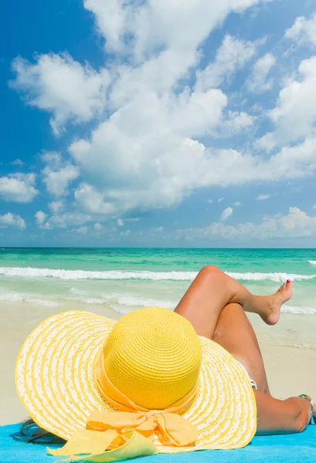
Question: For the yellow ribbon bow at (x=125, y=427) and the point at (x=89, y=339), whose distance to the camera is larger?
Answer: the point at (x=89, y=339)

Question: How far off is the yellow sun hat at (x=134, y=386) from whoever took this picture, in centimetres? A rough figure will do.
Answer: 84cm

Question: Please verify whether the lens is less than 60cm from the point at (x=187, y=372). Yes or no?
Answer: no

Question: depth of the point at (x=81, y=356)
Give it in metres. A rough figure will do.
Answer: 0.96m

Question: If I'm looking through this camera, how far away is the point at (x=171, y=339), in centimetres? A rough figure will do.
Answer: 86cm

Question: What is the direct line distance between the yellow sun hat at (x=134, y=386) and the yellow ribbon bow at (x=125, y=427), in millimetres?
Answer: 69mm

